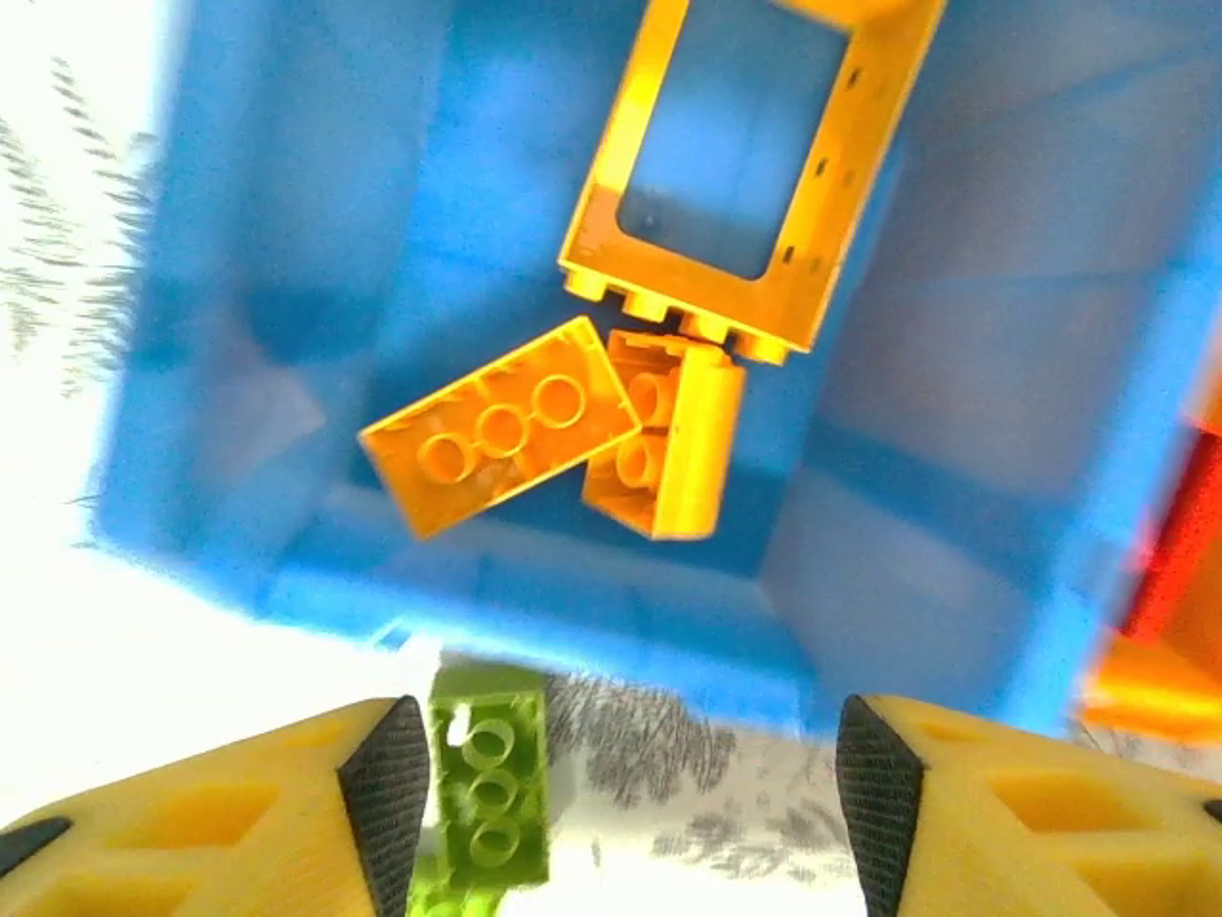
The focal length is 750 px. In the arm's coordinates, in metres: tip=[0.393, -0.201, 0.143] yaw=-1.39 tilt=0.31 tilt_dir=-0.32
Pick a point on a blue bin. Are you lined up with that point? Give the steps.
Blue bin: at (948, 476)
Spot straight below the gripper: (562, 505)
Offset right in the picture ≈ 0.075 m
Offset up in the picture ≈ 0.019 m
Picture right, in the arm's axes = (cos(yaw), sin(yaw)) = (cos(-1.39), sin(-1.39)) = (0.180, -0.984)
Picture up, in the arm's axes = (-sin(yaw), cos(yaw)) = (0.984, 0.180)
Move = offset right × picture right + offset up × picture up = 0.075 × (0.180, -0.984) + 0.019 × (0.984, 0.180) = (0.032, -0.070) m
Goal = tip + move = (0.393, -0.201) + (0.032, -0.070) = (0.425, -0.271) m
Distance to move = √(0.032² + (-0.070)²) = 0.077 m
Lined up (within 0.02 m)? 0.077 ≥ 0.02, so no
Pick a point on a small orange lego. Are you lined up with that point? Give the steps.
Small orange lego: at (545, 405)
Spot straight below the gripper: (562, 505)
Offset right in the picture ≈ -0.005 m
Offset up in the picture ≈ 0.030 m
Picture right, in the arm's axes = (cos(yaw), sin(yaw)) = (cos(-1.39), sin(-1.39)) = (0.180, -0.984)
Picture up, in the arm's axes = (-sin(yaw), cos(yaw)) = (0.984, 0.180)
Move = offset right × picture right + offset up × picture up = -0.005 × (0.180, -0.984) + 0.030 × (0.984, 0.180) = (0.029, 0.010) m
Goal = tip + move = (0.393, -0.201) + (0.029, 0.010) = (0.422, -0.191) m
Distance to move = √(0.029² + 0.010²) = 0.031 m
Lined up (within 0.02 m)? 0.031 ≥ 0.02, so no
